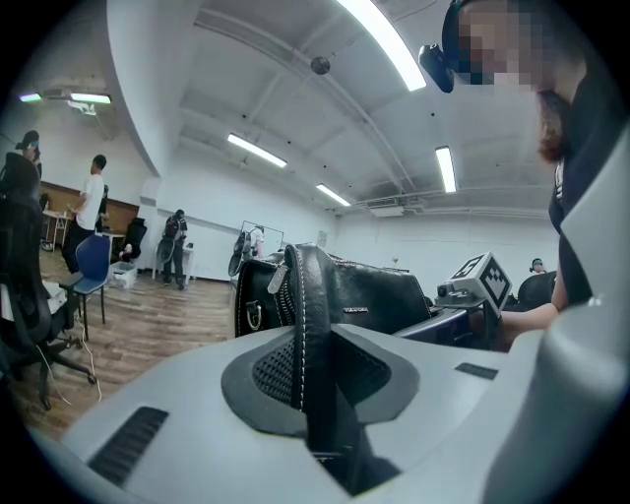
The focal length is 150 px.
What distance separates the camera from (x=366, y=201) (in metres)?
3.994

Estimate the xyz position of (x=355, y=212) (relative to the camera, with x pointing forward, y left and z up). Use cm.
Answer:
(541.4, -150.3, 145.8)

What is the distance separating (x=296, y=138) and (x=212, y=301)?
11.874ft

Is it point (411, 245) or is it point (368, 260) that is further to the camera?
point (368, 260)

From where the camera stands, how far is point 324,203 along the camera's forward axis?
16.770 feet

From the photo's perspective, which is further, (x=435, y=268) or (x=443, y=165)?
(x=435, y=268)

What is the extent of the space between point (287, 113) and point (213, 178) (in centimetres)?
240.1

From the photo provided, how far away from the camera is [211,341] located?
1.219m

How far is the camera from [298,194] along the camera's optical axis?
477.8cm

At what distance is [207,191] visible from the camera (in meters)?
3.055

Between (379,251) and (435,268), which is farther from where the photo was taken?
(379,251)

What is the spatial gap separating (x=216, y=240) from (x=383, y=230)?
486.0 centimetres

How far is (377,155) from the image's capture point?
2566mm

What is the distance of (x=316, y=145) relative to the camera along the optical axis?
2.850 meters

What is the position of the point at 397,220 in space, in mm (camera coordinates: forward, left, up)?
(4245, -2524, 955)

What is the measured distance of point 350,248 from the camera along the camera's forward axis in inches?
206.11

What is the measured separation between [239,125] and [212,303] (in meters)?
3.439
